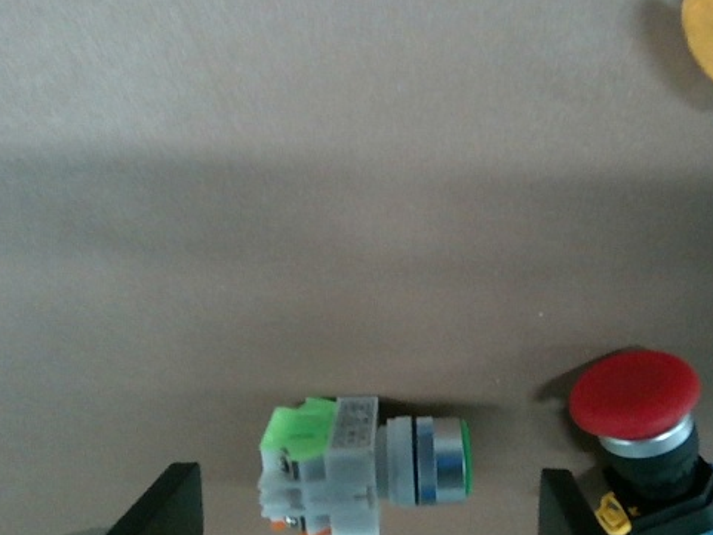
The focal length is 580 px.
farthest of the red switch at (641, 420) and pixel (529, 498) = Pixel (529, 498).
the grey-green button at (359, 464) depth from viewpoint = 6.5 inches.
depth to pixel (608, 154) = 6.8 inches.
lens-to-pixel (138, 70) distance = 7.0 inches.
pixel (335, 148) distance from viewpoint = 7.0 inches.
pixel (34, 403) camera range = 8.1 inches.
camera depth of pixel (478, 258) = 7.2 inches.
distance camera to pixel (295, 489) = 6.7 inches.
